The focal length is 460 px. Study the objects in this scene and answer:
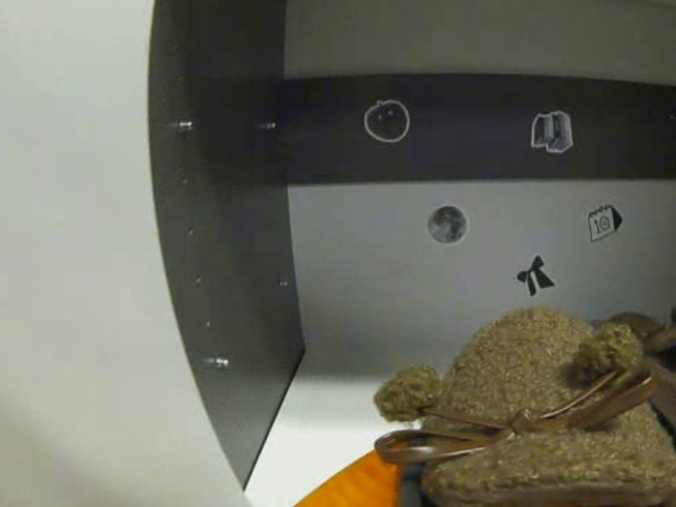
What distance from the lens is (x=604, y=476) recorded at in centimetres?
7.9

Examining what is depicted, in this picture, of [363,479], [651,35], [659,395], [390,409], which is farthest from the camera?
[651,35]

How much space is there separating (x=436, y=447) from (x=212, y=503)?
6.14 inches

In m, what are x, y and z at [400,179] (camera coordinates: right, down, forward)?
(0.060, -0.083, 0.433)

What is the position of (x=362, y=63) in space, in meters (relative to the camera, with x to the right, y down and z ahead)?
(0.017, -0.211, 0.403)

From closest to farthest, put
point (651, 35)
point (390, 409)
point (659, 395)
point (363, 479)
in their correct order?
point (363, 479)
point (390, 409)
point (659, 395)
point (651, 35)

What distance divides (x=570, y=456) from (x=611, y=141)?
41.5cm

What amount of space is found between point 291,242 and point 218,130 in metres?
0.223

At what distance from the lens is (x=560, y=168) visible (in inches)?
15.79

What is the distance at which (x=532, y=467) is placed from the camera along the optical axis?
0.282 feet

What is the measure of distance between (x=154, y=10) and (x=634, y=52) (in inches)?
17.62

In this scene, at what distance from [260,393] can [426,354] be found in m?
0.206

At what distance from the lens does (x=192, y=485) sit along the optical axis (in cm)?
17.8

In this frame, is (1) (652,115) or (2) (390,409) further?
(1) (652,115)

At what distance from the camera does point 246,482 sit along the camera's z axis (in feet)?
0.894

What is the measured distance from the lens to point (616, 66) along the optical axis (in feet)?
1.164

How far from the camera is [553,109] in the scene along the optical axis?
38.3 centimetres

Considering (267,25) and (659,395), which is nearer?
(659,395)

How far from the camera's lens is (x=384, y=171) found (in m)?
0.433

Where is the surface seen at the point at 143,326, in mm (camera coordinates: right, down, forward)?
(-80, 34, 167)

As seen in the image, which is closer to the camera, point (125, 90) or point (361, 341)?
point (125, 90)

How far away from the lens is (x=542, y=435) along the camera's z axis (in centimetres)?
9.6

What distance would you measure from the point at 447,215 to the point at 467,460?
36.5 centimetres
